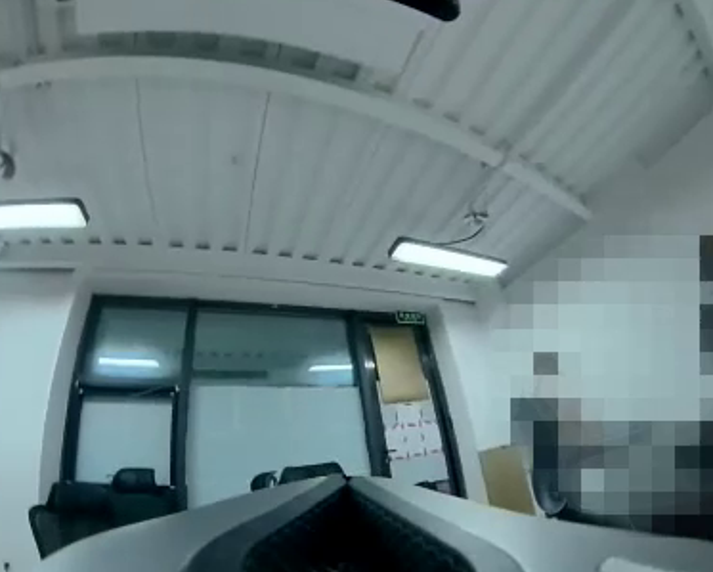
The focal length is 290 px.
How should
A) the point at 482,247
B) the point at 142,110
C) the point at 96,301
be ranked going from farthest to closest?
the point at 482,247
the point at 96,301
the point at 142,110

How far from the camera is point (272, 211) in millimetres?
2171

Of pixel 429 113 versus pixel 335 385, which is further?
pixel 335 385

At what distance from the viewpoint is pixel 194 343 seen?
2.251 meters

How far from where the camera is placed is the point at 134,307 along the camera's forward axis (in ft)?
7.232

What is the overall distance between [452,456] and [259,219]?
9.266 feet

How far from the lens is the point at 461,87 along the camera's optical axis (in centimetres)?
158.9

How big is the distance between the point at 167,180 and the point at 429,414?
3.044 metres

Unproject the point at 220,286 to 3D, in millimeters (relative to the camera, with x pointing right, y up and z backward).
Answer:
(-1190, 26, -2389)

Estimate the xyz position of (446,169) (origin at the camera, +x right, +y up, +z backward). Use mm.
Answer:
(667, 884, -2101)

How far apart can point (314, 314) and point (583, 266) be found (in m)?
2.727

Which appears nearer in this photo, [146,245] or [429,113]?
[429,113]

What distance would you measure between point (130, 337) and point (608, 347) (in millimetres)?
4204

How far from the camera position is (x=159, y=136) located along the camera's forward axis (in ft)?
4.909

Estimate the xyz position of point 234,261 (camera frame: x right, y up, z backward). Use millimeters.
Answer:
(-1055, 238, -2392)

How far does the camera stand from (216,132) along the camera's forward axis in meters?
1.590

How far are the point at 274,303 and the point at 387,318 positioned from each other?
125.8cm

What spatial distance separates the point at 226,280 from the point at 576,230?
11.061 feet

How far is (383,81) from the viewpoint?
1529mm

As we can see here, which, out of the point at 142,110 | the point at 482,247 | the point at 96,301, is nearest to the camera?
the point at 142,110

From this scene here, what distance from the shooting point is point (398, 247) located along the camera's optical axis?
202.2 cm

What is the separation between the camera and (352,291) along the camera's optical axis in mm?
2811
